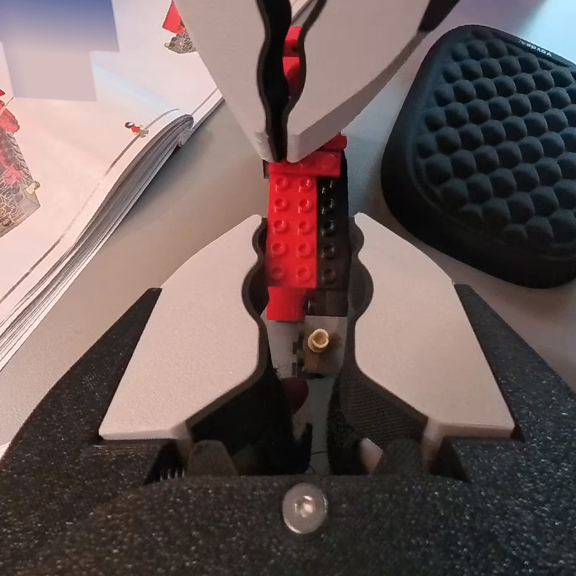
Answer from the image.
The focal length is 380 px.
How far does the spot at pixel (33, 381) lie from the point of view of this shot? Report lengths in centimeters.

Roughly 15 centimeters

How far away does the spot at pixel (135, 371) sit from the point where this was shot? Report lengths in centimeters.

Roughly 8 centimeters

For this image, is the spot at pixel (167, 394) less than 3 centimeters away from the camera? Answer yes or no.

No

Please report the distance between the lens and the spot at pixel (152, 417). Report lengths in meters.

Roughly 0.07 meters

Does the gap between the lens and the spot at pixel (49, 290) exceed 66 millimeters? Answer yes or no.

Yes

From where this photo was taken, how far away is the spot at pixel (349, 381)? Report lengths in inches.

Roughly 3 inches

